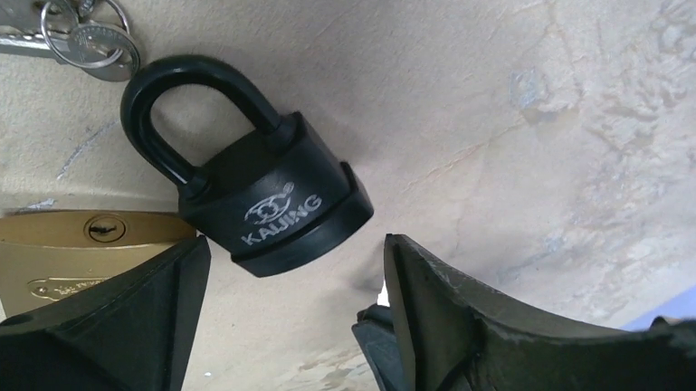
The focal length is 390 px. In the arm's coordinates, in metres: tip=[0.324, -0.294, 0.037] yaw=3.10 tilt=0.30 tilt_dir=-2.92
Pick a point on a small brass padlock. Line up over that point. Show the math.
Small brass padlock: pixel (54, 251)
Going straight down, the gripper lands at: (297, 243)
Offset right in the picture ~ -0.080 m
Offset up in the picture ~ 0.016 m (as if seen from straight overhead; perspective puts the point's pixel below the landing spot)
Picture right, in the arm's axes = (cos(yaw), sin(yaw)) = (cos(3.10), sin(3.10)) = (-0.999, 0.042)
Picture up, in the arm's axes = (-sin(yaw), cos(yaw)) = (-0.042, -0.999)
Move = offset right * picture right + offset up * picture up = -0.080 * (-0.999, 0.042) + 0.016 * (-0.042, -0.999) = (0.079, -0.019) m
New position = tip + move = (0.324, -0.294) + (0.079, -0.019) = (0.403, -0.313) m
Length of the move = sqrt(0.079**2 + (-0.019)**2) = 0.081 m
Lined up before the move (within 0.02 m)? 0.081 >= 0.02, so no
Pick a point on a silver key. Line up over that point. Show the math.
Silver key: pixel (20, 44)
Going straight down, the gripper lands at: (297, 243)
Offset right in the picture ~ -0.065 m
Offset up in the picture ~ 0.076 m
Picture right, in the arm's axes = (cos(yaw), sin(yaw)) = (cos(3.10), sin(3.10)) = (-0.999, 0.042)
Picture up, in the arm's axes = (-sin(yaw), cos(yaw)) = (-0.042, -0.999)
Move = offset right * picture right + offset up * picture up = -0.065 * (-0.999, 0.042) + 0.076 * (-0.042, -0.999) = (0.062, -0.079) m
New position = tip + move = (0.324, -0.294) + (0.062, -0.079) = (0.386, -0.373) m
Length of the move = sqrt(0.062**2 + (-0.079)**2) = 0.100 m
Lined up before the move (within 0.02 m)? 0.100 >= 0.02, so no
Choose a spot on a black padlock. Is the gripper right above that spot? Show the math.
Black padlock: pixel (273, 198)
Going straight down, the gripper lands at: (297, 243)
Offset right in the picture ~ -0.008 m
Offset up in the picture ~ 0.033 m
Picture right, in the arm's axes = (cos(yaw), sin(yaw)) = (cos(3.10), sin(3.10)) = (-0.999, 0.042)
Picture up, in the arm's axes = (-sin(yaw), cos(yaw)) = (-0.042, -0.999)
Move = offset right * picture right + offset up * picture up = -0.008 * (-0.999, 0.042) + 0.033 * (-0.042, -0.999) = (0.007, -0.033) m
New position = tip + move = (0.324, -0.294) + (0.007, -0.033) = (0.331, -0.327) m
Length of the move = sqrt(0.007**2 + (-0.033)**2) = 0.034 m
Lined up (within 0.02 m)? 0.034 >= 0.02, so no
